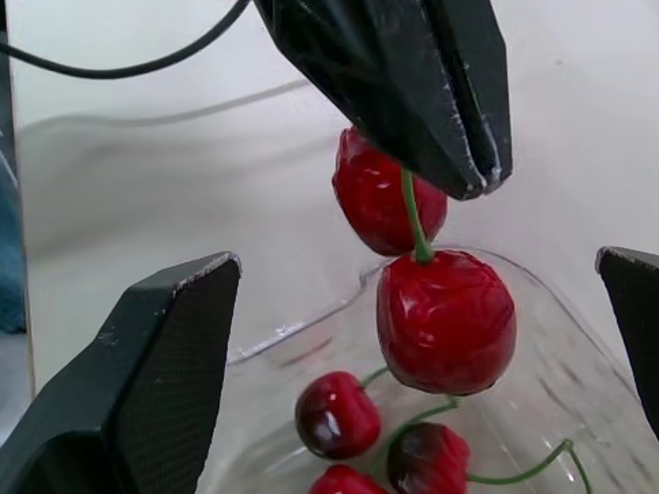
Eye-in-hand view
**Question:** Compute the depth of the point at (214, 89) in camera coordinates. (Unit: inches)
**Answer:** 12.3

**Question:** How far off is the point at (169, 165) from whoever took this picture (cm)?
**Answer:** 29.2

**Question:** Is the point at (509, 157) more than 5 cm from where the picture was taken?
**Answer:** Yes.

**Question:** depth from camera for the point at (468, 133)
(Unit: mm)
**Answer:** 72

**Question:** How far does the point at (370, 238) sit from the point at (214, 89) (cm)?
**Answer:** 23.1

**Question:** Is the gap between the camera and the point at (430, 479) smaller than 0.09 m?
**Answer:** No.

